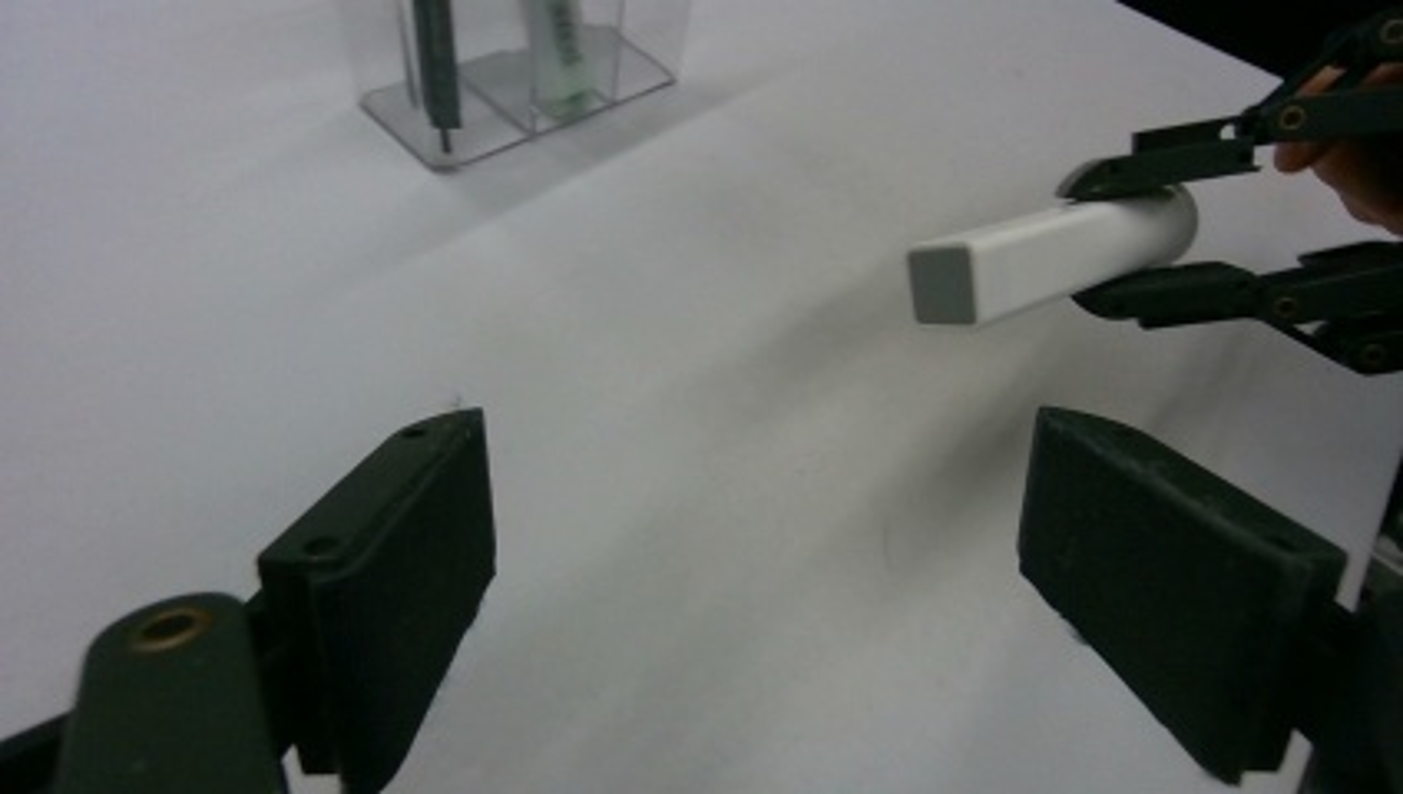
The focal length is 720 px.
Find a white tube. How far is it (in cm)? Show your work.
Position in the image: (987, 272)
Opposite edges: (1043, 214), (1065, 294)
Span in pixels = sqrt((1065 - 1043)**2 + (294 - 214)**2) = 83 px
Actual span ~ 1.9 cm
Distance = focal length * actual span / span in pixels = 720 * 1.9 / 83 = 16.5 cm
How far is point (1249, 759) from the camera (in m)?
0.068
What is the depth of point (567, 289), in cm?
24.0
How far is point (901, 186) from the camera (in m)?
0.309
